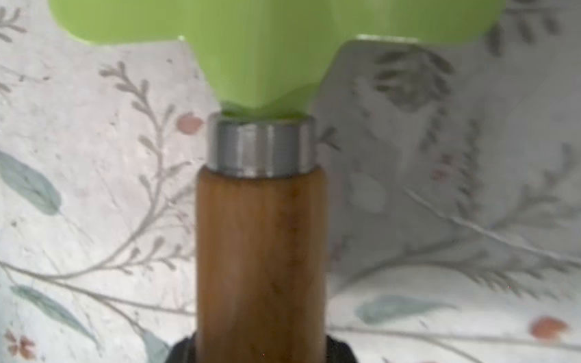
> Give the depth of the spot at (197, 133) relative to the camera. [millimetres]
111mm
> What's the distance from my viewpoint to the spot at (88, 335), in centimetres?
14.3cm
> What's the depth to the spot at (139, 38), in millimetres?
76mm
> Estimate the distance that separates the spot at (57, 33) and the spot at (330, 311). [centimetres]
9.5cm
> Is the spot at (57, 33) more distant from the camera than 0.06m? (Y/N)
Y
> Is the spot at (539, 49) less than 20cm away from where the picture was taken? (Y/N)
Y
